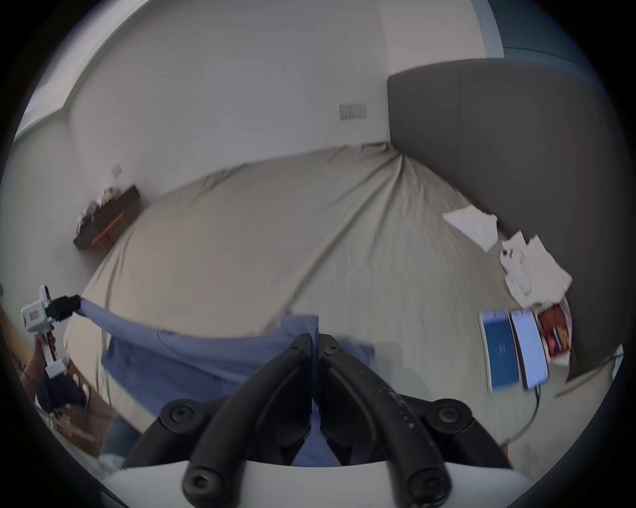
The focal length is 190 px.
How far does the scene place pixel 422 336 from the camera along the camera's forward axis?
253mm

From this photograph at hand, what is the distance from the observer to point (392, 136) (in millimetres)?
1013

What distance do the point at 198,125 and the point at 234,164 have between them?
42.7 centimetres

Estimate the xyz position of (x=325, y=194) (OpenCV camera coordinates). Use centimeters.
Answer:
(2.6, -20.7, 63.1)

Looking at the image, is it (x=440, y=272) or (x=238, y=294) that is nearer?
(x=440, y=272)

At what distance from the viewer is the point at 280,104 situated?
3.063ft

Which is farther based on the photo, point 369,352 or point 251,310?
point 251,310

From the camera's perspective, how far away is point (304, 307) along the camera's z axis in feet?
1.09

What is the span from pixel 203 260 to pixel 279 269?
256mm

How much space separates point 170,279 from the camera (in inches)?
17.40

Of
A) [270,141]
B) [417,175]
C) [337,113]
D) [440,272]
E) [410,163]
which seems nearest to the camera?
[440,272]

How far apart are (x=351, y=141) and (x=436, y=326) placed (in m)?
1.24

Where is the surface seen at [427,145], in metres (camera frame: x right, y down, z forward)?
(0.485, -0.485, 0.649)

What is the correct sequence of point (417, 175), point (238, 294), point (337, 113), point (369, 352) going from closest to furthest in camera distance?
point (369, 352), point (238, 294), point (417, 175), point (337, 113)

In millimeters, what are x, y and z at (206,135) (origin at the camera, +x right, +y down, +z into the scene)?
(-797, -847, 1009)

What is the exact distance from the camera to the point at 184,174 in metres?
1.19

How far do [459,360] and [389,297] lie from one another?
167 millimetres

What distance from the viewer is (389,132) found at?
1036 millimetres

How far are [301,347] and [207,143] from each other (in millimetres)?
1509

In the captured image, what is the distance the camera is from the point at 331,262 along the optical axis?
401mm

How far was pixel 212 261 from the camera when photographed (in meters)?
0.47

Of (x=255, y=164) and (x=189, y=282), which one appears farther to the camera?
(x=255, y=164)

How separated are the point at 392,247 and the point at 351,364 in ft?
1.22
